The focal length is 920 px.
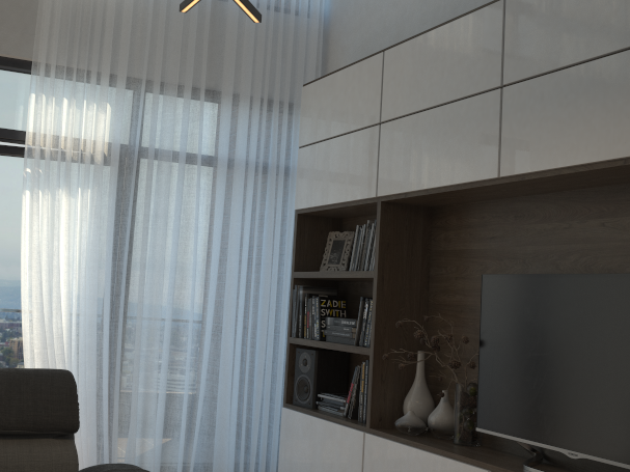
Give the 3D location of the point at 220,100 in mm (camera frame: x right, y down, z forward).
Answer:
(-610, -878, 5884)

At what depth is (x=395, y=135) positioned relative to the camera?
4.67 metres

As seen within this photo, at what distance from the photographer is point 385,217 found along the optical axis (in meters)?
4.79

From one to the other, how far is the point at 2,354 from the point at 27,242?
79cm

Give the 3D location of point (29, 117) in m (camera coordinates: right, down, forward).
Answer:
(-1.71, -0.71, 5.38)

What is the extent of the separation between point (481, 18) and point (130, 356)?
2920 millimetres

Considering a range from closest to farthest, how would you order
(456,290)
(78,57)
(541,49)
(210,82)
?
(541,49) → (456,290) → (78,57) → (210,82)

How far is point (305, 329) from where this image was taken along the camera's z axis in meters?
5.46

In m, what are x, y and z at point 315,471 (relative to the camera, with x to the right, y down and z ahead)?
(0.00, 1.29, 5.13)

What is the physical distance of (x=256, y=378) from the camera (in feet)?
19.4

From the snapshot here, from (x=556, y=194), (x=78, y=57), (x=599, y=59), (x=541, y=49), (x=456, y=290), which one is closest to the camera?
(x=599, y=59)

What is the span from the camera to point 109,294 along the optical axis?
17.8 feet

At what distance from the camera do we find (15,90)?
5.56 m

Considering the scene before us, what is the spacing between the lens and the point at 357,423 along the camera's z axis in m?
4.85

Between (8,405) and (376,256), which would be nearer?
(8,405)

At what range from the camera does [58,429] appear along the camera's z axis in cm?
369

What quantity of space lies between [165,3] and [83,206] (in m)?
1.40

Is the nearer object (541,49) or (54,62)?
(541,49)

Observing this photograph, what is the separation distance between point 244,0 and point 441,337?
8.26ft

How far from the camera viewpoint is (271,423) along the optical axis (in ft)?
19.7

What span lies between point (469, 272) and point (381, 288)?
1.51 feet

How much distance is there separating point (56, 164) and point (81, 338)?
3.38ft

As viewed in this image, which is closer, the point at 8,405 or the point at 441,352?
the point at 8,405
